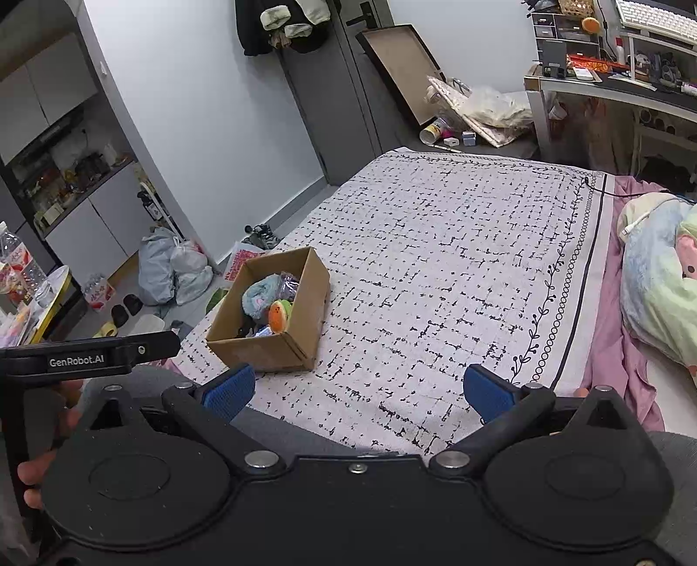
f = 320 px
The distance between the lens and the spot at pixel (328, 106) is 1.611 metres.
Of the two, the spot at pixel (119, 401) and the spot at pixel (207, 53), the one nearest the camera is the spot at pixel (119, 401).
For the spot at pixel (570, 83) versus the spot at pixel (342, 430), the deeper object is the spot at pixel (570, 83).
